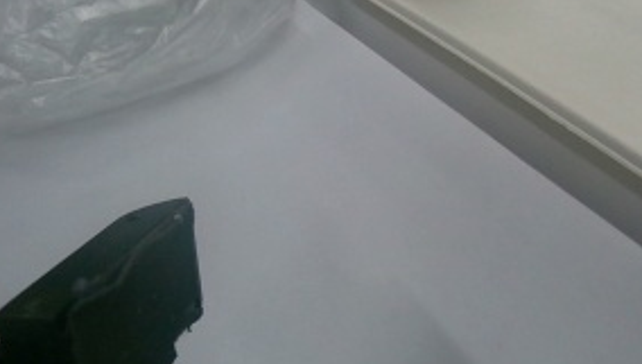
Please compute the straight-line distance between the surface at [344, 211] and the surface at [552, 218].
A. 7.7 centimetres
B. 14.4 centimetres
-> A.
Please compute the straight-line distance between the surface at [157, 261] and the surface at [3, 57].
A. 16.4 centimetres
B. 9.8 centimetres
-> A.
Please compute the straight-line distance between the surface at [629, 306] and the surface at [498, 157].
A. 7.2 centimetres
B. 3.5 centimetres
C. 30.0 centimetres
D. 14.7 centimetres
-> A.
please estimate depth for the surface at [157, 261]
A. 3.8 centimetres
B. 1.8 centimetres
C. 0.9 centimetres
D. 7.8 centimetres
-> D.
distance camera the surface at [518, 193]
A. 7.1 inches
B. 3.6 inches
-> A.
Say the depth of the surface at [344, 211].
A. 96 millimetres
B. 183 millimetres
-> B.
